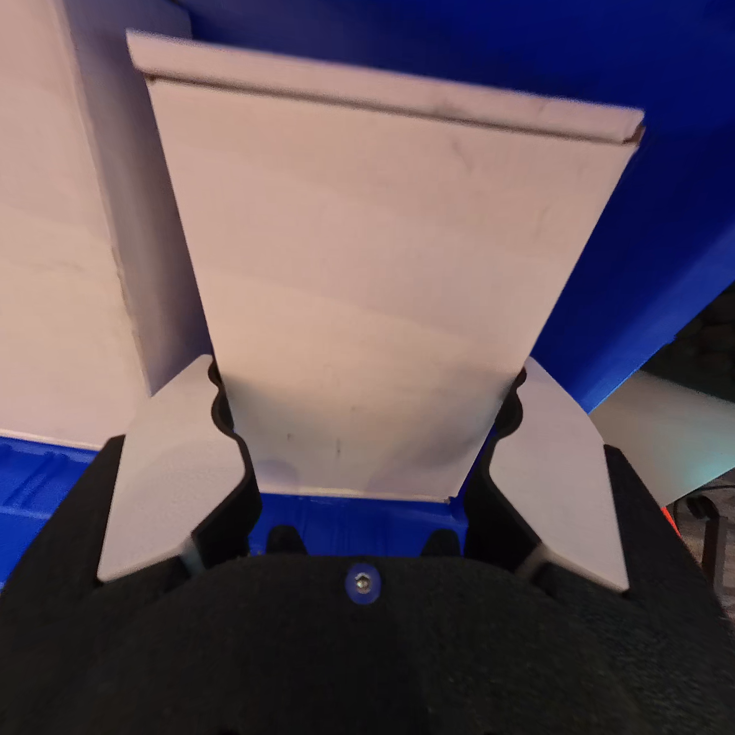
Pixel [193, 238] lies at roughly 3.1 in from the camera.
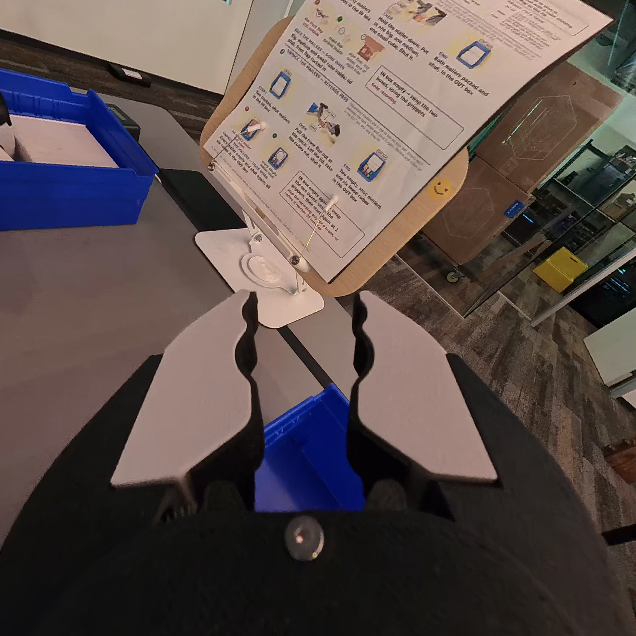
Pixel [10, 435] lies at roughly 10.7 in from the camera.
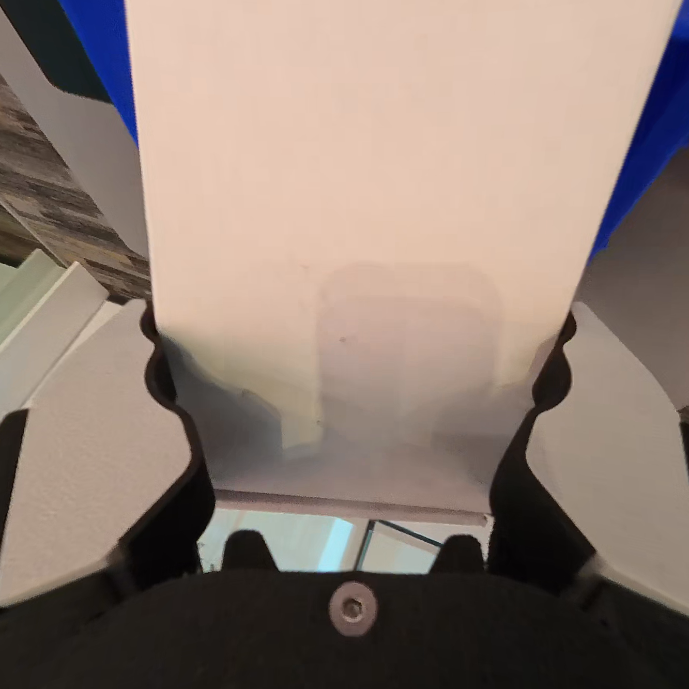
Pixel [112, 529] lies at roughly 2.5 in from the camera.
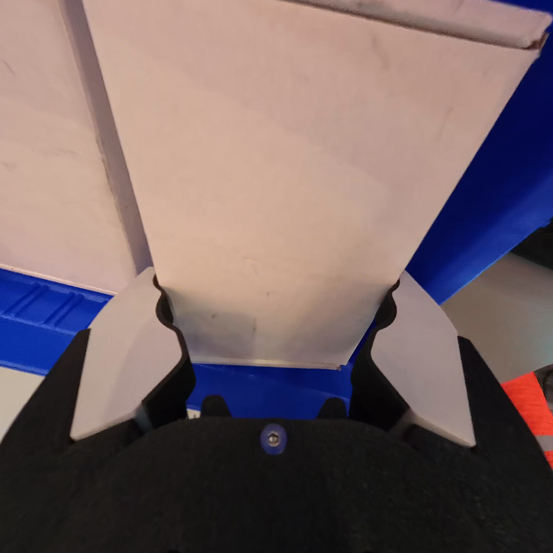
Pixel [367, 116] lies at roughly 2.5 in from the camera.
